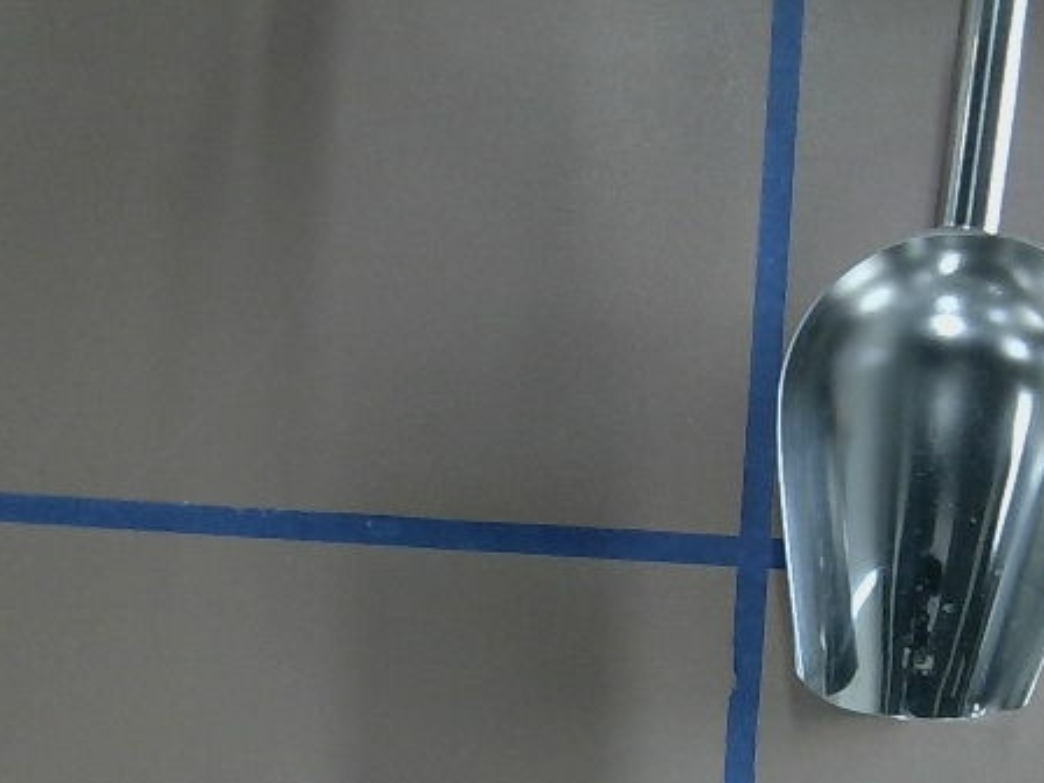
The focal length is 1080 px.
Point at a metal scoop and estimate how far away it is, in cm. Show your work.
Pixel: (949, 509)
Opposite edges: (951, 82), (951, 718)
Size in pixels = 718 − 82 = 636 px
Physical size ≈ 20.2 cm
Depth = focal length × physical size / size in pixels = 1080 × 20.2 / 636 = 34.3 cm
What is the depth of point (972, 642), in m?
0.322
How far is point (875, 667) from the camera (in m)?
0.329
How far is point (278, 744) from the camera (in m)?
0.354
